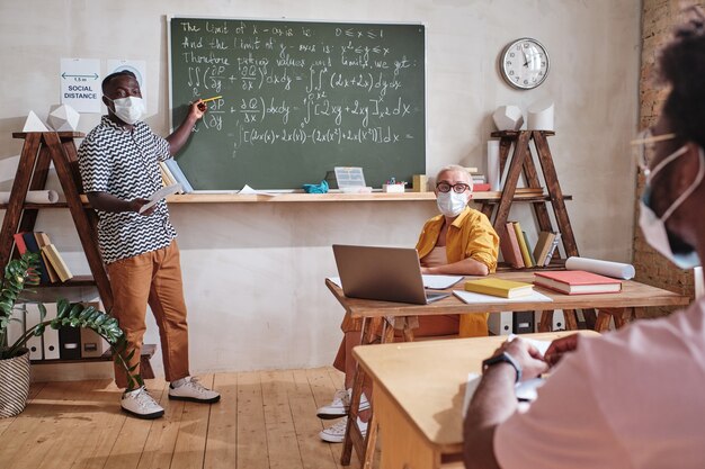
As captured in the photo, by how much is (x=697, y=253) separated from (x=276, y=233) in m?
3.16

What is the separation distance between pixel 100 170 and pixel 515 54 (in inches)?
99.6

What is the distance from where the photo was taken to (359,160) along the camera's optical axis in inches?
153

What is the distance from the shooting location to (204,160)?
371 centimetres

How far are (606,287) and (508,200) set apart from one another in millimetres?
1556

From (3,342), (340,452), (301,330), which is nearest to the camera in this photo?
(340,452)

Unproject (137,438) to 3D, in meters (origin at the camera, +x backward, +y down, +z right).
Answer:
(-2.89, 0.92, -0.97)

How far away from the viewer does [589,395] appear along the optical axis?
752 mm

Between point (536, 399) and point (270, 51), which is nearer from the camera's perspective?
point (536, 399)

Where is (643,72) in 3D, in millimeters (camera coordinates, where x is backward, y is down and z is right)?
(-4113, -1041, 1868)

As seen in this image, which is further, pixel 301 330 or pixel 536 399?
pixel 301 330

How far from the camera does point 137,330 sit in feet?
10.6

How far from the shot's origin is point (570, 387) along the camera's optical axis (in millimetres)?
776

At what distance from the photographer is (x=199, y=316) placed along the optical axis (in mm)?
3824

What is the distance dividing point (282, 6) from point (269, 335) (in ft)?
6.42

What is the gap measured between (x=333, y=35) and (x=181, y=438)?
2.38m

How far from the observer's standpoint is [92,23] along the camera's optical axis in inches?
141

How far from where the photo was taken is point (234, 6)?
12.1 feet

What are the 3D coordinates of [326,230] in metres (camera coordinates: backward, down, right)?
(-3.91, -0.03, -0.16)

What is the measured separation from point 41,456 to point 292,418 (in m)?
1.09

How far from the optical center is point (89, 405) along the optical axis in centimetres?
329

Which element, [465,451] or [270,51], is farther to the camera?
[270,51]

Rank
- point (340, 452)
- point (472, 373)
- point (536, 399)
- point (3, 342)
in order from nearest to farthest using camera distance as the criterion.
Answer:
point (536, 399) < point (472, 373) < point (340, 452) < point (3, 342)
